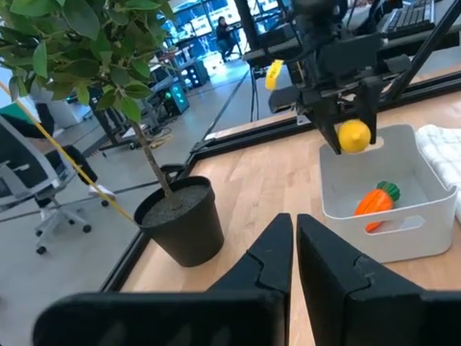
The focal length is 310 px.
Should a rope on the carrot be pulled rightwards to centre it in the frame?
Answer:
no
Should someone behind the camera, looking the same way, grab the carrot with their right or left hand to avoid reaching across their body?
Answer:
right
